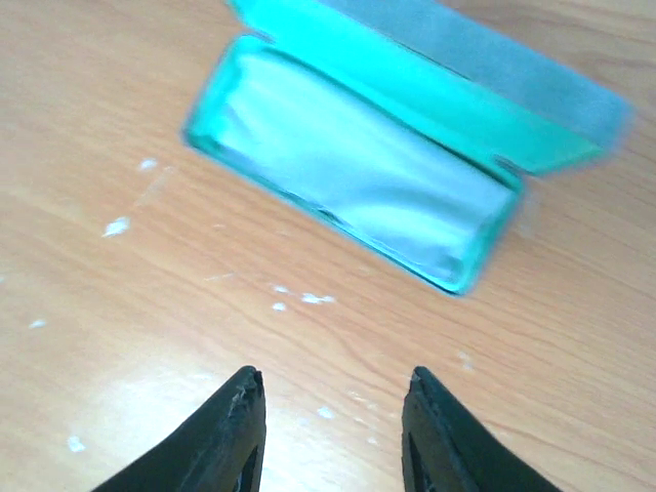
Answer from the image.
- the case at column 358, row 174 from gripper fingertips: 13 cm.
